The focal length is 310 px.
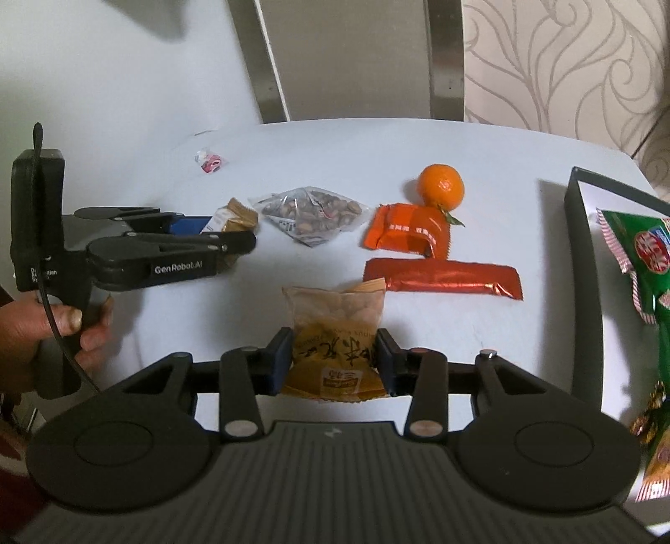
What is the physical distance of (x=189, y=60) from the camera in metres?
0.56

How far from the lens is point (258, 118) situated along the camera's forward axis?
648 mm

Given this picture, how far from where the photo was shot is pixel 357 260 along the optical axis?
25.3 centimetres

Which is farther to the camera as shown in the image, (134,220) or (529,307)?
(134,220)

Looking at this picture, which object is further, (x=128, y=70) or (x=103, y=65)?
(x=128, y=70)

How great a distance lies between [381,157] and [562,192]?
217mm

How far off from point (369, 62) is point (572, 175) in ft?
1.21

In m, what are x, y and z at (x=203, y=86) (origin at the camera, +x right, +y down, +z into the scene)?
(-0.306, -0.418, 0.611)

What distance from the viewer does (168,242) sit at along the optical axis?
18.6cm

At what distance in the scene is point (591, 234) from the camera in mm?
173

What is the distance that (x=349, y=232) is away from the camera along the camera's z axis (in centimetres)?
27.7

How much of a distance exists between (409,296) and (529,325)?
0.301 ft

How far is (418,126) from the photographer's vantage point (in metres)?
0.40

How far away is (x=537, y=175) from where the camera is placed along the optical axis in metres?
0.29

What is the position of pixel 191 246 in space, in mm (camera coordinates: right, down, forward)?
(-91, -11, 189)

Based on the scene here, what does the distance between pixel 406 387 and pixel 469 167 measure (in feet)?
0.98

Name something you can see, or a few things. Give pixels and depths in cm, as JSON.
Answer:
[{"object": "black tray", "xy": [580, 268], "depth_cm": 18.7}, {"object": "yellow nut bag", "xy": [335, 331], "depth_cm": 13.3}, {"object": "orange wrappers", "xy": [440, 278], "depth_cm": 21.3}, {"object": "table", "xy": [482, 138], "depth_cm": 36.0}]

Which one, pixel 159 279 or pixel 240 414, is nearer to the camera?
pixel 240 414
